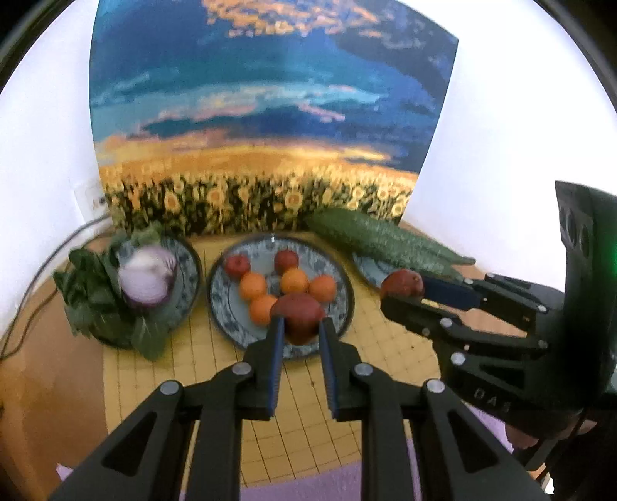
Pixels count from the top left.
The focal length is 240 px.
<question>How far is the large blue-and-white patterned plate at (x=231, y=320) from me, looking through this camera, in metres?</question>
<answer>0.248m</answer>
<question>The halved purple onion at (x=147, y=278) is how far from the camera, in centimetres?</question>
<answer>21.0cm</answer>
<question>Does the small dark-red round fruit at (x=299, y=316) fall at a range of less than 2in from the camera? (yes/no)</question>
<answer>No</answer>
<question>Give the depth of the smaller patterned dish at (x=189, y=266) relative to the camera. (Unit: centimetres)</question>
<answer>27.8cm</answer>
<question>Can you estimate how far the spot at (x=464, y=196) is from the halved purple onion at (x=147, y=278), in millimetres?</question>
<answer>514mm</answer>
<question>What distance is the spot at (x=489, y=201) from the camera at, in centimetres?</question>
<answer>32.8cm</answer>
